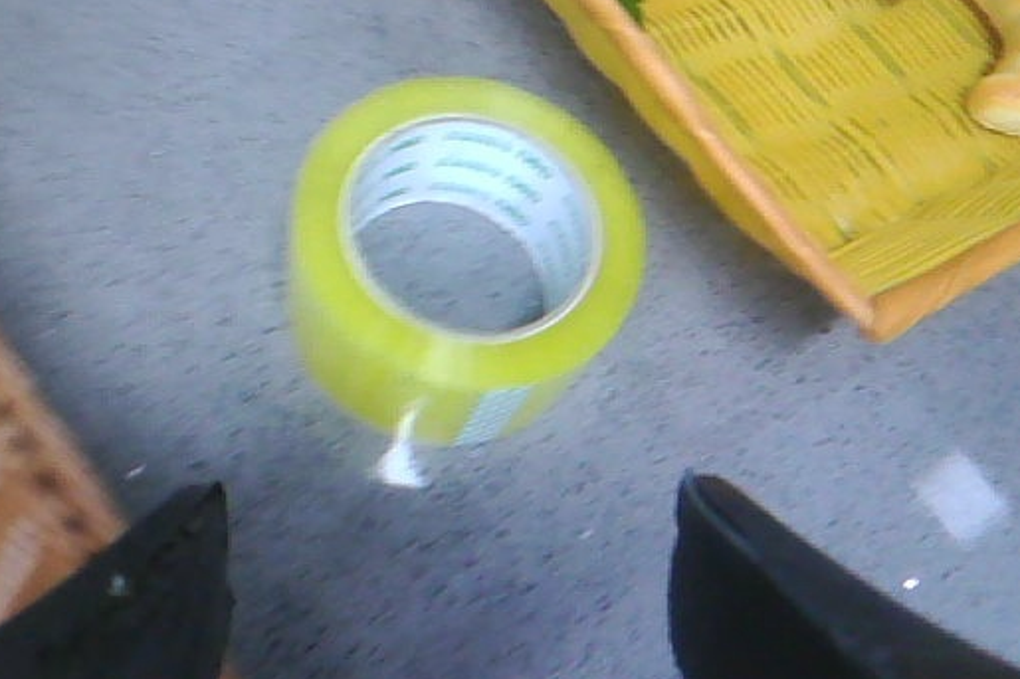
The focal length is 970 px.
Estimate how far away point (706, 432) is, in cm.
33.2
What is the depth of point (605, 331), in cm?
28.8
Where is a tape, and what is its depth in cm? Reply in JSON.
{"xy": [476, 145], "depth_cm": 32.2}
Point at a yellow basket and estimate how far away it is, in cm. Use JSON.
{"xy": [807, 90], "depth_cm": 40.1}
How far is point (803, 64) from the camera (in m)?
0.41
